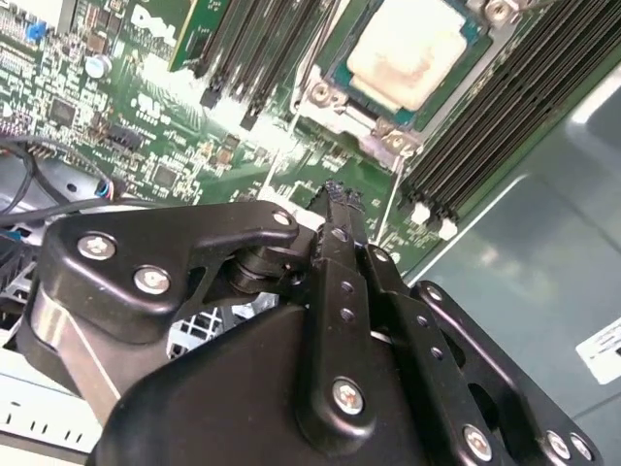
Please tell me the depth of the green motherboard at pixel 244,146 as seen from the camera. Looks like 8.1 inches.
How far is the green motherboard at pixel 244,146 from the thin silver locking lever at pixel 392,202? It's about 3.6 inches.
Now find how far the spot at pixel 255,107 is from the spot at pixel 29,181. ~5.2 inches
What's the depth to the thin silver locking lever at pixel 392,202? 8.9 inches or so.
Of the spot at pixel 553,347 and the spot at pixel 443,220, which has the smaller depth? the spot at pixel 553,347
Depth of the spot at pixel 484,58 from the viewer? Looks like 7.0 inches.
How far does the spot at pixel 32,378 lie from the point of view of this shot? It's about 7.6 inches away.
